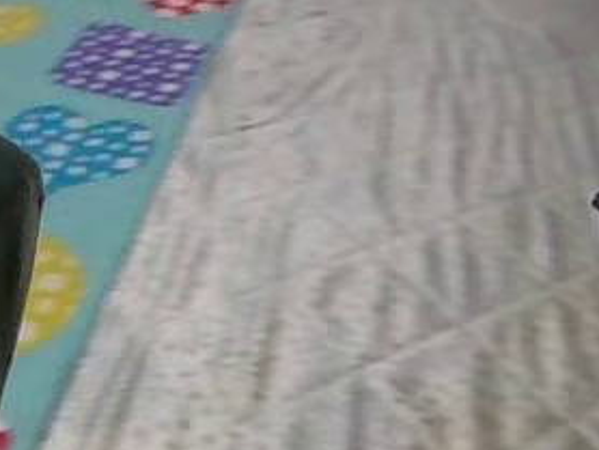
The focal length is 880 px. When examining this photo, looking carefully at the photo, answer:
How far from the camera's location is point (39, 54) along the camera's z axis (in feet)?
2.796

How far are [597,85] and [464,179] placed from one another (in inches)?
12.02

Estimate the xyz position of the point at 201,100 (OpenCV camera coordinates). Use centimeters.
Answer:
(-9.5, -12.1, 83.7)

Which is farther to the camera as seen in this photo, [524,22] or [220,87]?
[524,22]

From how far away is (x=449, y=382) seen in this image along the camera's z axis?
60.4cm

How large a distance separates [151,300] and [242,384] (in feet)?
0.308

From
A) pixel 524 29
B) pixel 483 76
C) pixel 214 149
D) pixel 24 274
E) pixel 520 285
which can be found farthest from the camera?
pixel 524 29

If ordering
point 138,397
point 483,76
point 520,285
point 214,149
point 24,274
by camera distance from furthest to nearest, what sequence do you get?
1. point 483,76
2. point 214,149
3. point 520,285
4. point 138,397
5. point 24,274

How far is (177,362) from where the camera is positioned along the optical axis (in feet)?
1.889

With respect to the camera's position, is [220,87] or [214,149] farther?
[220,87]

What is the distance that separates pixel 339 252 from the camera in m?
0.689

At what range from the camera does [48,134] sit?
2.461ft

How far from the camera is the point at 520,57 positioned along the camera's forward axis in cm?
103.6

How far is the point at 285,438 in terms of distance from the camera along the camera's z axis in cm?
54.4

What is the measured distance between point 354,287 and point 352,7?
516mm

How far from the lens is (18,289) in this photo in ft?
0.308

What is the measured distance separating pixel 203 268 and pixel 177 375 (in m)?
0.105

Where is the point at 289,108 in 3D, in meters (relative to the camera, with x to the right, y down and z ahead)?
(-0.010, -0.115, 0.852)

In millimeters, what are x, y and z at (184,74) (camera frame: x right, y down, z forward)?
(-117, -153, 872)

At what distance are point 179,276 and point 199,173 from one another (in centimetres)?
13.3

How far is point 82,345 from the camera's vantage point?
57.3 centimetres

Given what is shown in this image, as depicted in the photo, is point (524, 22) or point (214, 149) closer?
point (214, 149)

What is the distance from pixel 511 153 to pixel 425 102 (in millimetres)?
108
